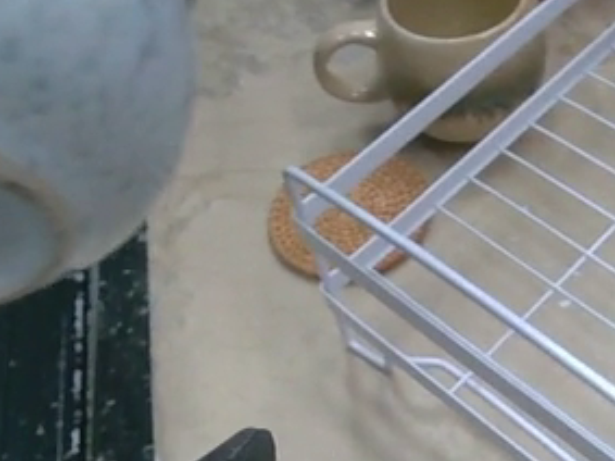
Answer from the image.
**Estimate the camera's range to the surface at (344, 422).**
around 43.7 cm

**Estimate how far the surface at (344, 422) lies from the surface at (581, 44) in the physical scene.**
around 31.6 cm

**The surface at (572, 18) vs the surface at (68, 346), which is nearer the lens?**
the surface at (68, 346)

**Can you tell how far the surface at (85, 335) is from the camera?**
around 51.3 cm

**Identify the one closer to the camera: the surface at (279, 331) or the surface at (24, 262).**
the surface at (24, 262)

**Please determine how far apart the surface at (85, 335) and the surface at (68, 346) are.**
around 1.1 cm

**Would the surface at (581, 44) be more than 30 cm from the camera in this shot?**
yes

